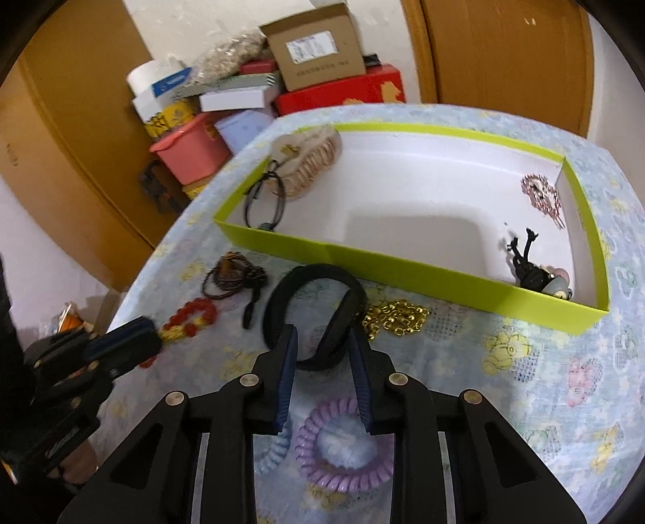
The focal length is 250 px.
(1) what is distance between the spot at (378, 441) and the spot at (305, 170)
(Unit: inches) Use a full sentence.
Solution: In the real scene, the spot at (378, 441) and the spot at (305, 170) are separated by 8.1 in, point to point.
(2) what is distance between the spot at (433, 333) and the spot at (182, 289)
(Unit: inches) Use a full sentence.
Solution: In the real scene, the spot at (433, 333) and the spot at (182, 289) are separated by 7.9 in, point to point.
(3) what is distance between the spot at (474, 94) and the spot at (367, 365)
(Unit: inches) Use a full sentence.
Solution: In the real scene, the spot at (474, 94) and the spot at (367, 365) are separated by 39.4 in, point to point.
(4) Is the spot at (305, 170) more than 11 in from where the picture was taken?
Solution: Nope
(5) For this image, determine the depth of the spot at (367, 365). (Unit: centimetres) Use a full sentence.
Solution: The depth of the spot at (367, 365) is 8.7 cm.
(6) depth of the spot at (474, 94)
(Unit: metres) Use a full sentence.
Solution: The distance from the camera to the spot at (474, 94) is 0.596 m.
